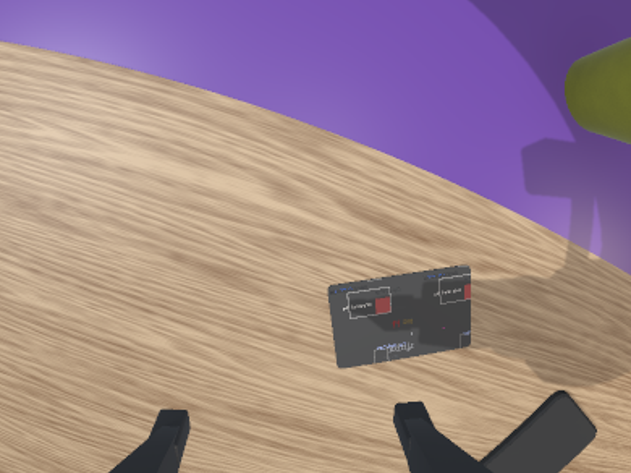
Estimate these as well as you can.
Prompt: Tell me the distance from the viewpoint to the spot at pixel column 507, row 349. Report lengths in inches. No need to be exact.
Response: 11 inches

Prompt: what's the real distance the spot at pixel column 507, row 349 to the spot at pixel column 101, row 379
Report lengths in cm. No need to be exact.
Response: 26 centimetres

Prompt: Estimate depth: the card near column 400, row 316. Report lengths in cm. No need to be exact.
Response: 27 centimetres

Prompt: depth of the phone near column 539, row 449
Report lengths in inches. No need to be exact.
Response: 12 inches

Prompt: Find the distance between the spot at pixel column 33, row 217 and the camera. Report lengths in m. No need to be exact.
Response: 0.24 metres

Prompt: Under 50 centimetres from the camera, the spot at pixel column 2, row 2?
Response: yep

